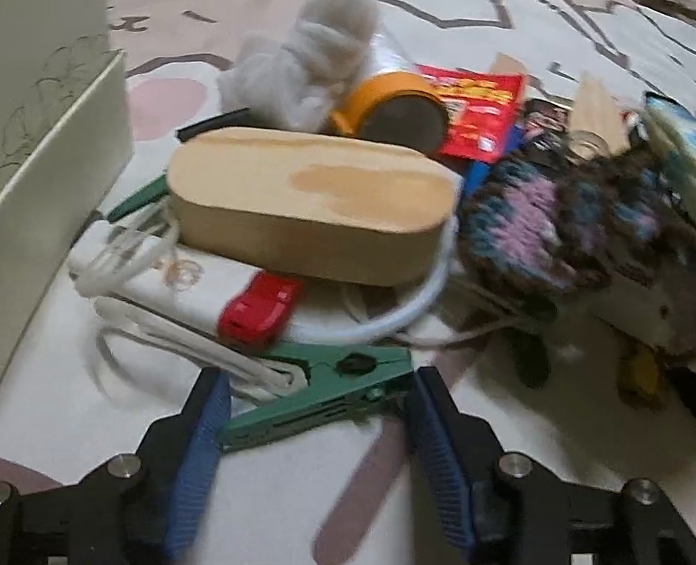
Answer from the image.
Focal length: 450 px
From this vantage point, how far off is point (409, 361)?
0.118 m
Along the viewing direction, how far away is point (215, 300)?
0.124 m
Point (354, 547) and point (638, 53): distance?
0.465 m
